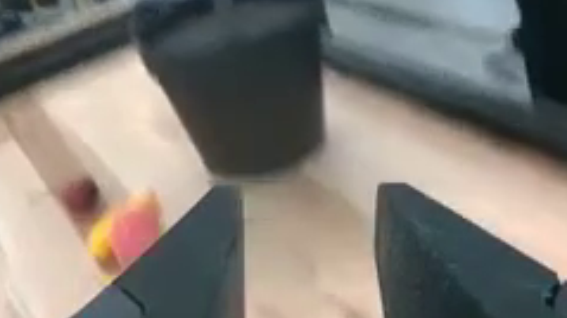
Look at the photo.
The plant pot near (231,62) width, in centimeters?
9.5

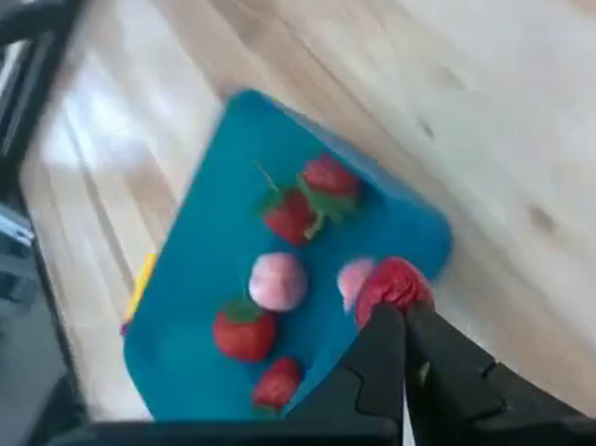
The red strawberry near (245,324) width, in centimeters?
3.7

